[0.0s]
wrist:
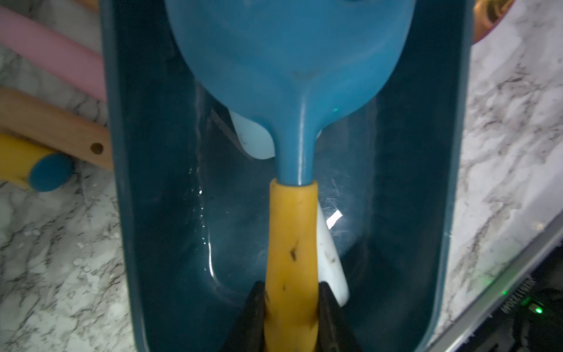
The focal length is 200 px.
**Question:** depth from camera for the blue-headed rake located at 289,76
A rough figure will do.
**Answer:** 6 cm

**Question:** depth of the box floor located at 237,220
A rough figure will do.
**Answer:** 14 cm

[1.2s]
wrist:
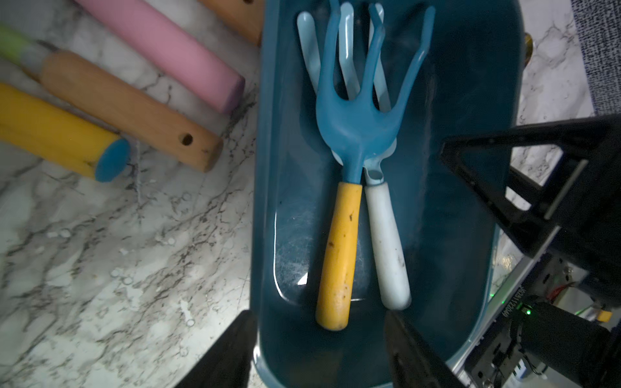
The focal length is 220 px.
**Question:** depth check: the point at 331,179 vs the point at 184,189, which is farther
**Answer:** the point at 331,179

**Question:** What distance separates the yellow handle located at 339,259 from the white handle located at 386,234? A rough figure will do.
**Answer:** 4 cm

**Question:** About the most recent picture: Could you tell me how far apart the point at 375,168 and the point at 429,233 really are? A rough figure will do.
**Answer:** 8 cm

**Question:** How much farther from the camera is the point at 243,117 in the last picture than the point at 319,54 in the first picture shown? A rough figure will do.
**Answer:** 8 cm

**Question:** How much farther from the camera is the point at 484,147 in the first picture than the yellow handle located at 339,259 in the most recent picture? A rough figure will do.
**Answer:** 2 cm

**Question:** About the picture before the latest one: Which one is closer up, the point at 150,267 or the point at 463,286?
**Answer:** the point at 150,267

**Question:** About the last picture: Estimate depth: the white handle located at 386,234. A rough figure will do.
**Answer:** 16 cm

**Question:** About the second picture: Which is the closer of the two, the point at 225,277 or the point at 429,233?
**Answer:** the point at 225,277

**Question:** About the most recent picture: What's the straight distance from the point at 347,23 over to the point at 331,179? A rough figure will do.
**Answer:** 10 cm

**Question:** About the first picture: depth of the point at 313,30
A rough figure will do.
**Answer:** 6 cm

